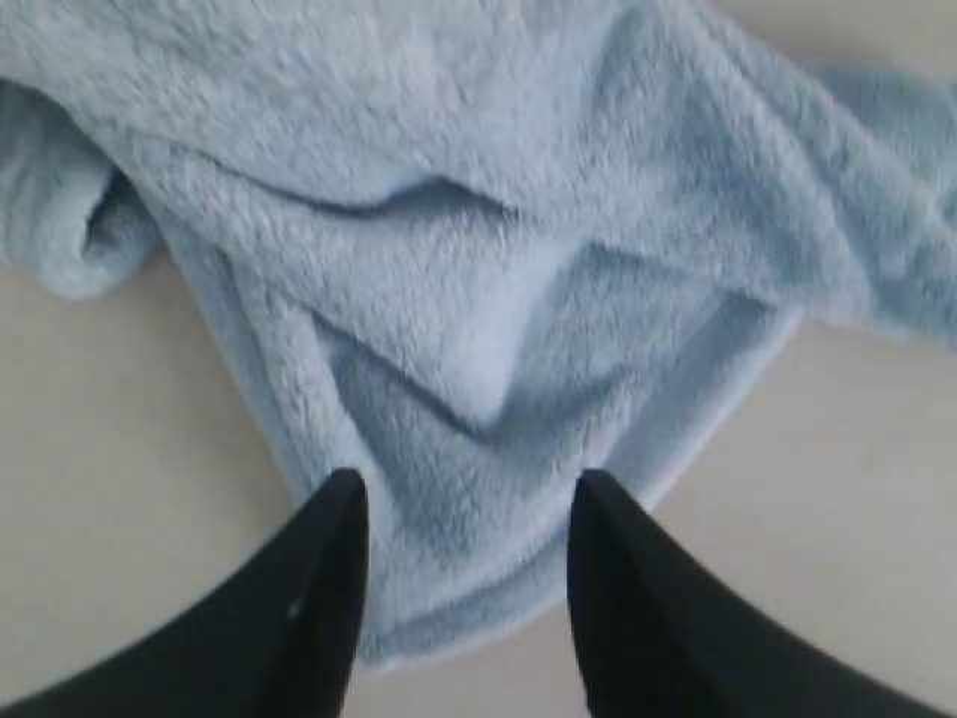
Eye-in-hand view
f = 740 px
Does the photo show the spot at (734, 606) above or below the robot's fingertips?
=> below
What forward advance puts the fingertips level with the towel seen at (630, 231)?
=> ~4.3 inches
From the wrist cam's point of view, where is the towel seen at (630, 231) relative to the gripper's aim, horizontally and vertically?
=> right 1.8 inches, up 0.9 inches
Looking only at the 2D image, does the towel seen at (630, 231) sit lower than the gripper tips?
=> no
